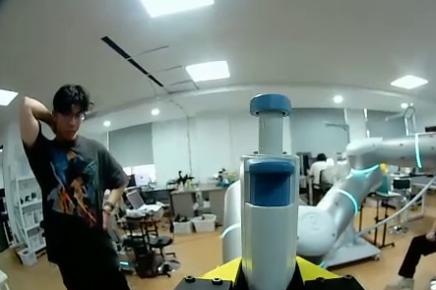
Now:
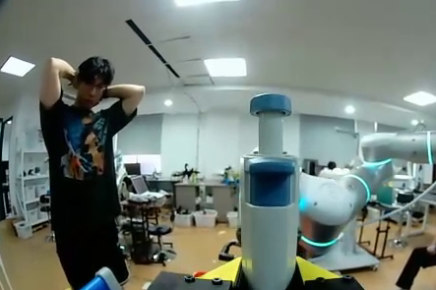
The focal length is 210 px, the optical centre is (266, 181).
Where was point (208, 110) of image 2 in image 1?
[195, 115]
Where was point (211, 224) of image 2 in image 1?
[210, 229]
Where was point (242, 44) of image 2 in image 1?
[222, 48]
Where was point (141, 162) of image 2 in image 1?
[135, 173]
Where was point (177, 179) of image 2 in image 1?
[173, 187]
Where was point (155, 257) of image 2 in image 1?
[159, 269]
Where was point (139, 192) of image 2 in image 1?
[135, 207]
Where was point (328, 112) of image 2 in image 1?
[316, 104]
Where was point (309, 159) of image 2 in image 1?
[301, 153]
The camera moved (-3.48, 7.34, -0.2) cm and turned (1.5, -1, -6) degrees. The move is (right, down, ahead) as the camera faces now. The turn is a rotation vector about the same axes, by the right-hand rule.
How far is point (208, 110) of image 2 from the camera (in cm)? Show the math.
Same point in image 1: (195, 115)
Lens distortion: too large to triangulate
Depth by eye ≈ 507.9 cm
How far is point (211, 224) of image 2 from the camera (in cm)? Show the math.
Same point in image 1: (210, 229)
Lens distortion: small
With the camera's turn undone = (210, 229) rotated by (-1.5, 1, 6) degrees = (209, 229)
Shift in y = 229 − 224 = 5 px, too small to triangulate
Depth by eye ≈ 363.0 cm
